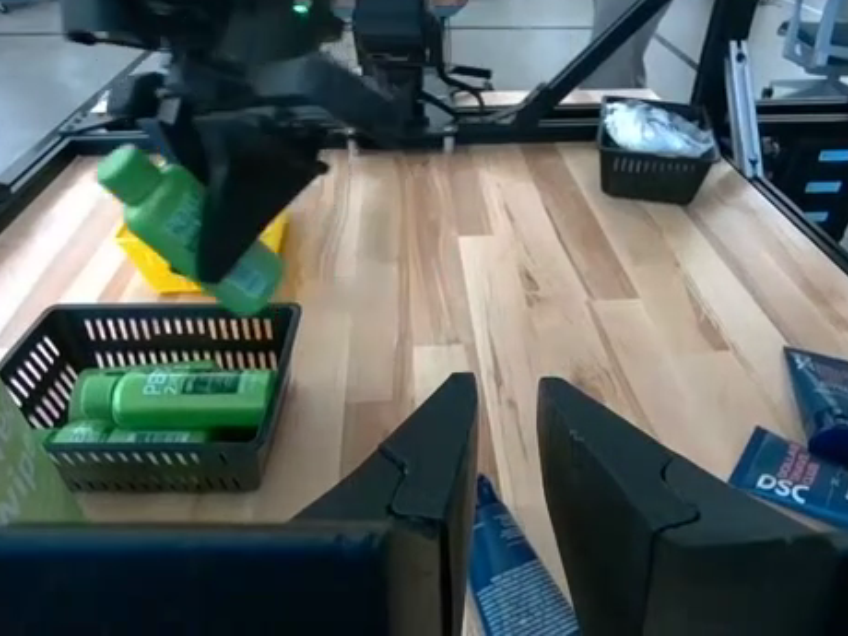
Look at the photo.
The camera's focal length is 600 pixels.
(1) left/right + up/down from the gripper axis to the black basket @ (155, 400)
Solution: Left: 16.8 centimeters and down: 9.7 centimeters.
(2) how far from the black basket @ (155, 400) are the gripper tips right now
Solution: 26.4 centimeters.
